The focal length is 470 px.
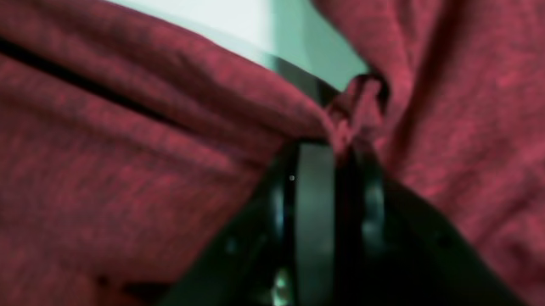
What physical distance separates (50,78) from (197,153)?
4.4 centimetres

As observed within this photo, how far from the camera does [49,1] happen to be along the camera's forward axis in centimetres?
13.2

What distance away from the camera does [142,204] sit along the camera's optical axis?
12.9cm

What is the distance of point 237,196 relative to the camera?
0.419 feet

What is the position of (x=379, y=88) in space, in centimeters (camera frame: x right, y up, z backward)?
(2.9, 1.7, -12.4)

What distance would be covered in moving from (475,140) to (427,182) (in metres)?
0.019

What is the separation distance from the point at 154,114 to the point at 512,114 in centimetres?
10.0

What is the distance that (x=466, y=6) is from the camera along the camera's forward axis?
129mm

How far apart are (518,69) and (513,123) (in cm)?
1.6

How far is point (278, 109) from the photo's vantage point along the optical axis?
12.0cm

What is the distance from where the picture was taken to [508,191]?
122mm

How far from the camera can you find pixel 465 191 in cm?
12.3

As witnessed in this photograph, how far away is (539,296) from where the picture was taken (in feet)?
0.391

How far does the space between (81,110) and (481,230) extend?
0.113 m

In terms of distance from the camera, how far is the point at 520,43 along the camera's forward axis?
0.128m

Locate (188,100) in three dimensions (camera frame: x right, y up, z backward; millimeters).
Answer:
(-22, 14, -129)

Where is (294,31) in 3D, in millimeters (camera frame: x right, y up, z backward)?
(7, 37, -146)

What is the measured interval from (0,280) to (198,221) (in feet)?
0.176
